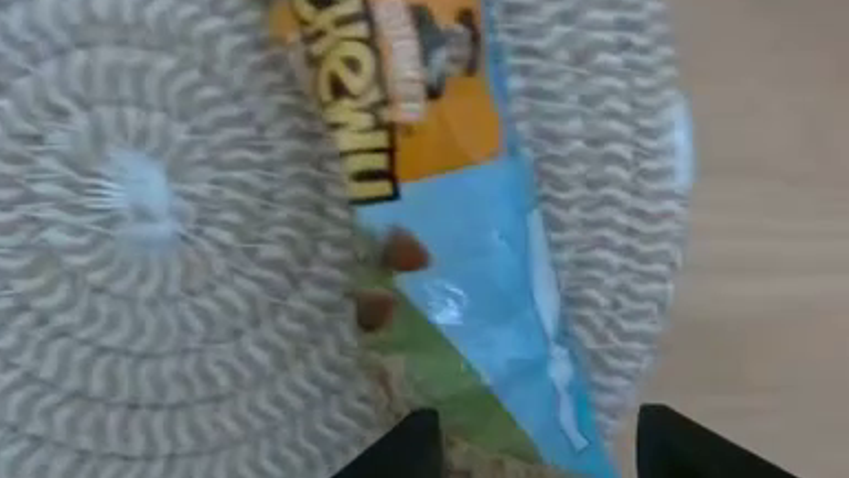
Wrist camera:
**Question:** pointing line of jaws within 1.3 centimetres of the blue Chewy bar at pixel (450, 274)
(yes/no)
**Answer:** No

